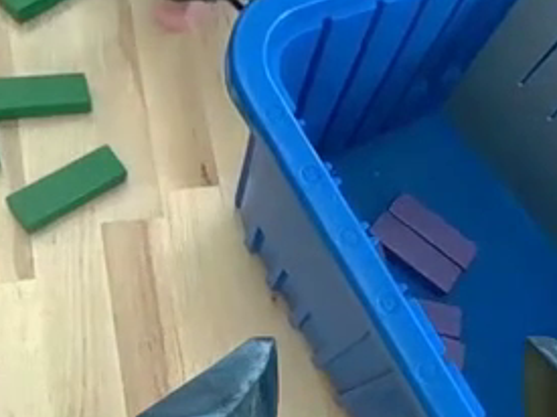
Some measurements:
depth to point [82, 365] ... 42.0 centimeters.
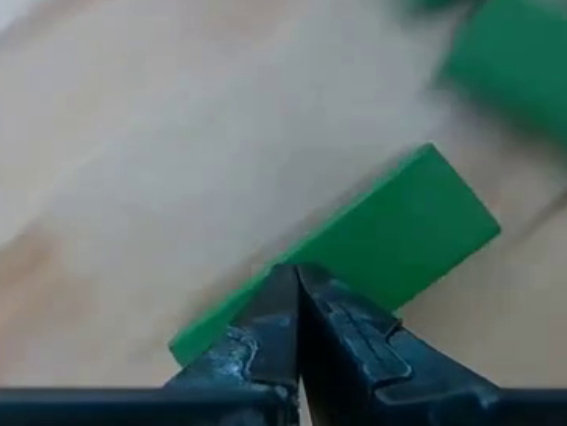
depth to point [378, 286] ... 11.0 centimeters.
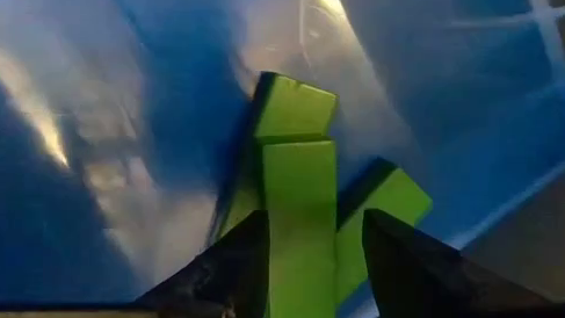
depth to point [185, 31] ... 12.9 centimeters.
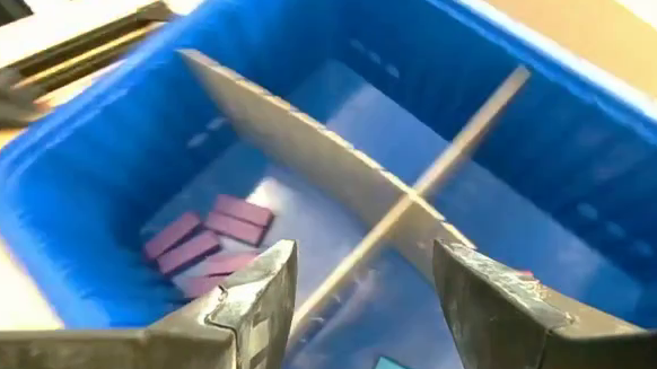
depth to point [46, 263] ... 27.6 centimeters.
